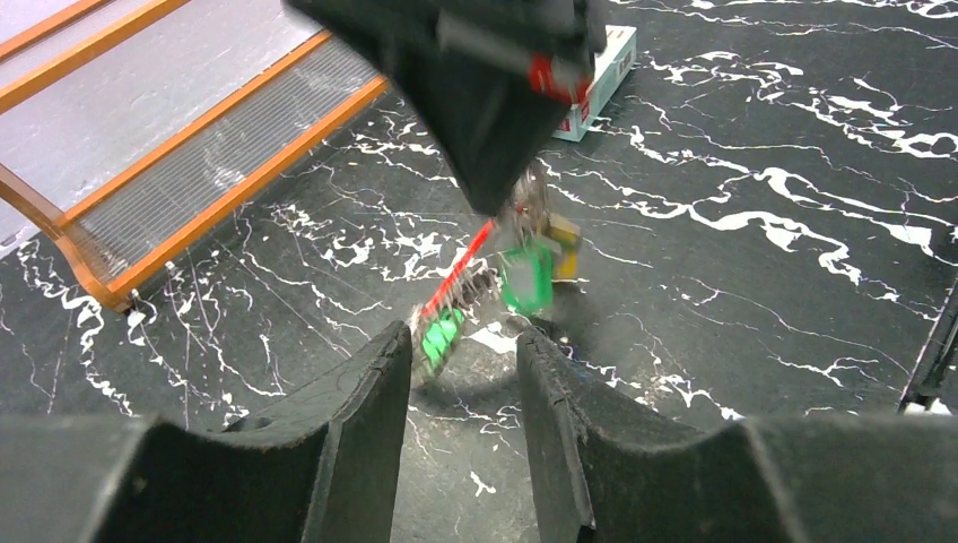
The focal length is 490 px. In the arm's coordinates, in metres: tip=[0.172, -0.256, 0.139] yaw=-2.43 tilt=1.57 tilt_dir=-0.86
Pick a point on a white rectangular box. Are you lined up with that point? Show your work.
White rectangular box: at (620, 45)
Where the gripper would land if lowered vertically: (528, 468)
Error right in the picture ≈ 0.105 m
Error up in the picture ≈ 0.312 m
Picture right, in the arm's axes = (cos(yaw), sin(yaw)) = (cos(-2.43), sin(-2.43)) = (-0.757, -0.653)
Picture up, in the arm's axes = (-sin(yaw), cos(yaw)) = (0.653, -0.757)
Move = error right × picture right + error up × picture up = 0.105 × (-0.757, -0.653) + 0.312 × (0.653, -0.757) = (0.124, -0.305) m
Target = tip + move = (0.172, -0.256) + (0.124, -0.305) = (0.296, -0.561) m
Length of the move = √(0.124² + (-0.305)²) = 0.329 m
Lined up (within 0.02 m)? 0.329 ≥ 0.02, so no
